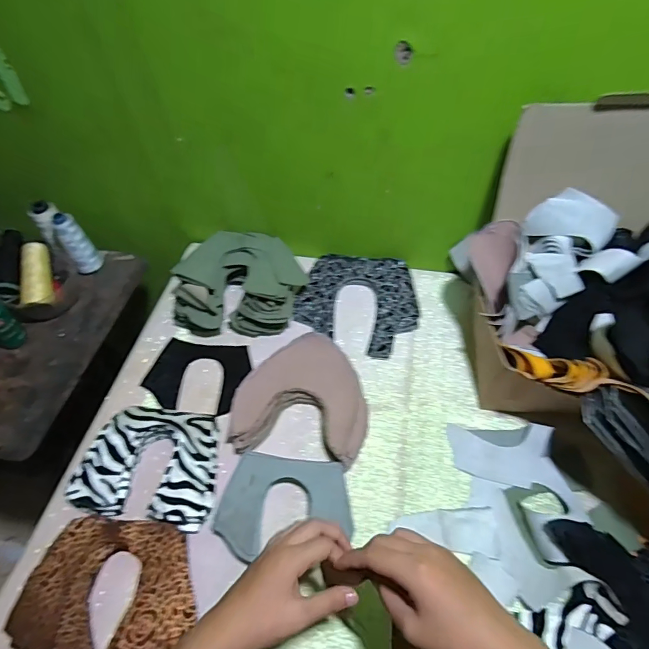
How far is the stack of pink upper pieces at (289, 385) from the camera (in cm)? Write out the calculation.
Edge pixels: (230, 411), (368, 411)
Actual span ~ 19.1 cm
Span in pixels = 368 - 230 = 138 px
Focal length ~ 430 px
Distance from the camera = focal length * actual span / span in pixels = 430 * 19.1 / 138 = 59.5 cm
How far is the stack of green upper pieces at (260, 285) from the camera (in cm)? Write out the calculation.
Edge pixels: (173, 276), (307, 276)
Actual span ~ 21.5 cm
Span in pixels = 307 - 173 = 134 px
Distance from the camera = focal length * actual span / span in pixels = 430 * 21.5 / 134 = 69.0 cm
